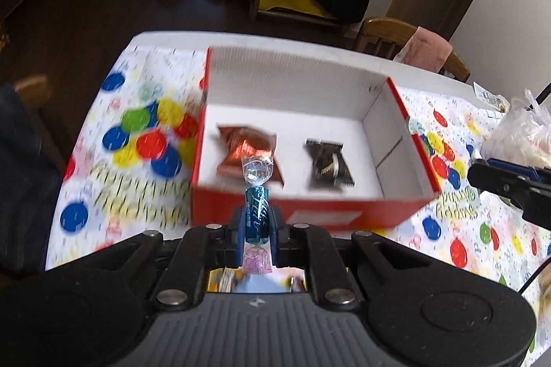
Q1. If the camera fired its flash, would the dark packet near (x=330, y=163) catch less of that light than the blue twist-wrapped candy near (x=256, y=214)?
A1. yes

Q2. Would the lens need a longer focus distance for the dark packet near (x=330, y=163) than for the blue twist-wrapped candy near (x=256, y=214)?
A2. yes

